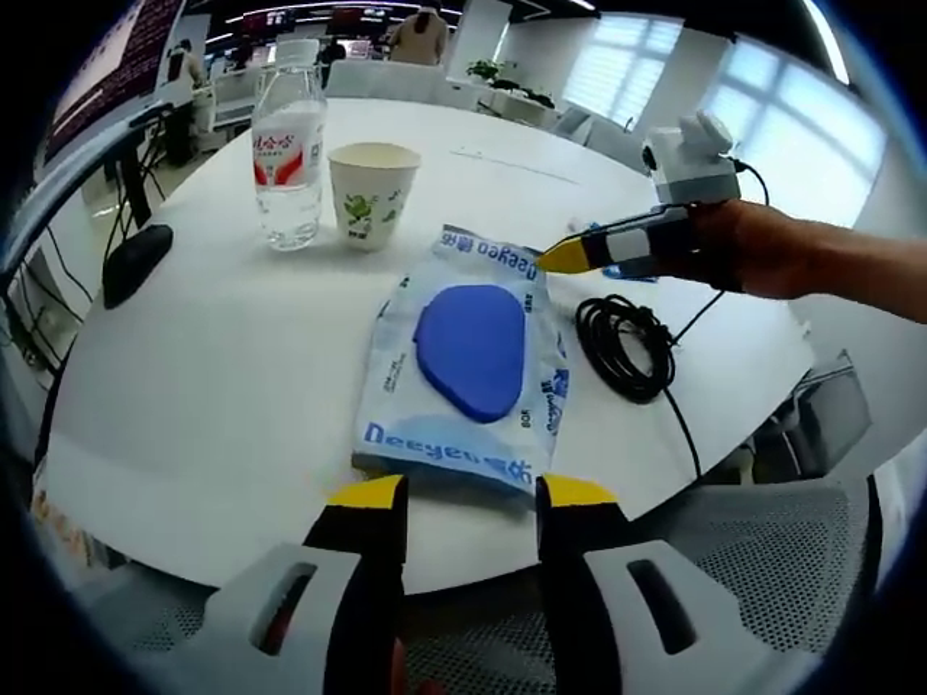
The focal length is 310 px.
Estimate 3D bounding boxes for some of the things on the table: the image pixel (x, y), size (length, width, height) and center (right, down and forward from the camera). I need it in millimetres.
- blue wet wipes pack: [468, 374], [195, 129, 25], [11, -8, 199] mm

